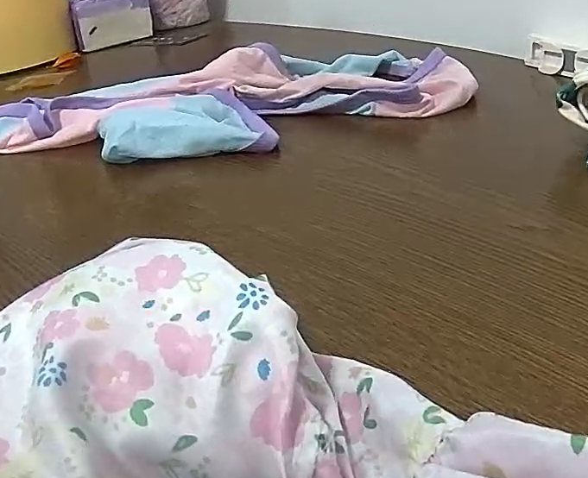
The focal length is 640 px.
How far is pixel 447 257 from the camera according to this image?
0.922ft

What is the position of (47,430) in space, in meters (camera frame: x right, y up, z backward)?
(-0.057, -0.043, -0.136)

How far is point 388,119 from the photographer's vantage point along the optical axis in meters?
0.450

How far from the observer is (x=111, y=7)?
0.787 m

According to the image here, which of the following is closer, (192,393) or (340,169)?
(192,393)

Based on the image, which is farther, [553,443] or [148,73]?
[148,73]

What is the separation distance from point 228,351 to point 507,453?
0.227 feet

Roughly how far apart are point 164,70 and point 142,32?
8.48 inches

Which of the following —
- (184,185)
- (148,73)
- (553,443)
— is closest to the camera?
(553,443)

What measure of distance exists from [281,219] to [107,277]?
0.517 ft

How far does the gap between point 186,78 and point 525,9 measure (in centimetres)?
35.5

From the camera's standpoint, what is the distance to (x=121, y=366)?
0.494 feet

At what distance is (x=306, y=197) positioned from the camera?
34.2 centimetres

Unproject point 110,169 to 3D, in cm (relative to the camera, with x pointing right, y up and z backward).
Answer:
(-11.7, 4.7, -40.6)

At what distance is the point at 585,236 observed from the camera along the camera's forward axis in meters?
0.293

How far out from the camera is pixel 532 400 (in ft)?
0.650

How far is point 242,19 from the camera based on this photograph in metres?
0.909

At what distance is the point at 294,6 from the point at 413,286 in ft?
2.169

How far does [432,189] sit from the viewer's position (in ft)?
1.126

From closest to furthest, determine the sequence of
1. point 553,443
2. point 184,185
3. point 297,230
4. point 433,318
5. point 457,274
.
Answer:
point 553,443, point 433,318, point 457,274, point 297,230, point 184,185

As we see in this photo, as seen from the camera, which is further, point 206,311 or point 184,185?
point 184,185

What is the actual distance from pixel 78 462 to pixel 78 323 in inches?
1.56

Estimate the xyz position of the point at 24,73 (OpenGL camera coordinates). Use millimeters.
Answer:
(-329, 218, -744)
